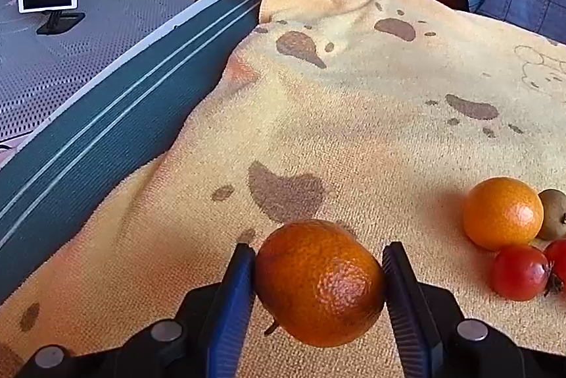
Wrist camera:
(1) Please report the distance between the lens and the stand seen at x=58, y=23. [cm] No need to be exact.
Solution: 106cm
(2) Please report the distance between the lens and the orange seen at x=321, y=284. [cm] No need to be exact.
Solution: 10cm
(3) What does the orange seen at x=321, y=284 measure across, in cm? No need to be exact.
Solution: 4cm
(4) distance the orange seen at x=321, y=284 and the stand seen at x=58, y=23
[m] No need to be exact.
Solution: 1.35m
